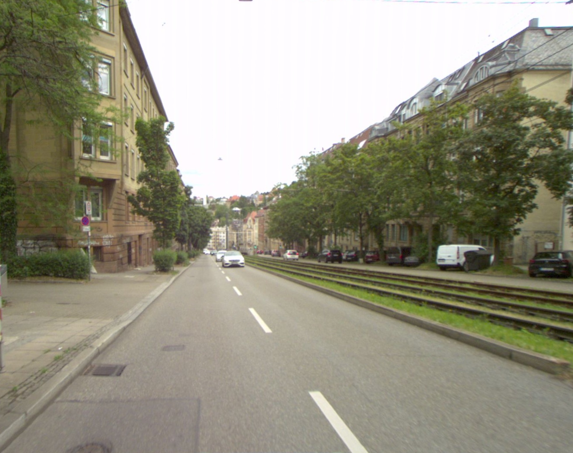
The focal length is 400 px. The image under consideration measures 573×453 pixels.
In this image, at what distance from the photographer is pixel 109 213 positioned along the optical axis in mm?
20983

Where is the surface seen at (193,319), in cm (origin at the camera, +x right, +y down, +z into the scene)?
(-231, 222, 916)

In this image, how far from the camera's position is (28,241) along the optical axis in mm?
18443

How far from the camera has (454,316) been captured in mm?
9467

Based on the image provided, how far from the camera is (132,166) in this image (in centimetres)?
2722

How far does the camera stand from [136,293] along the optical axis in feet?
45.2

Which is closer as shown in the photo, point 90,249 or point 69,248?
point 69,248

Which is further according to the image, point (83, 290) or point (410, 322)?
point (83, 290)

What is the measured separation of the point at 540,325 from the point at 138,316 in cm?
869

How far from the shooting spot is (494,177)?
26975mm

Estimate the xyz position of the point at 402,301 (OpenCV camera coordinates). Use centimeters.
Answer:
(341, 236, 1326)

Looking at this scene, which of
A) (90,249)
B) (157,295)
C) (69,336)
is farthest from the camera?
(90,249)

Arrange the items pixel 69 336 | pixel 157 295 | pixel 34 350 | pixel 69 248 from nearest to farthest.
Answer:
pixel 34 350
pixel 69 336
pixel 157 295
pixel 69 248

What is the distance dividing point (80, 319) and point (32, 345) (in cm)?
287

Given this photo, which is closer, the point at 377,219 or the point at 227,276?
the point at 227,276

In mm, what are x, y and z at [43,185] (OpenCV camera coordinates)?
(-11573, -2026, 16983)

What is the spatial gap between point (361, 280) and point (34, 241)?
17.1 meters

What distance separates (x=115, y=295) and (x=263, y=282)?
9352 millimetres

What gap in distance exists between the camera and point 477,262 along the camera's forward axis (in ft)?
91.5

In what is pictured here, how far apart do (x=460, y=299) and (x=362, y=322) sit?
5.25 metres

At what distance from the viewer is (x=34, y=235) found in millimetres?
18613

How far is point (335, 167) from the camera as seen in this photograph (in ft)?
152

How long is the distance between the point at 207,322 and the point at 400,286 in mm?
11107
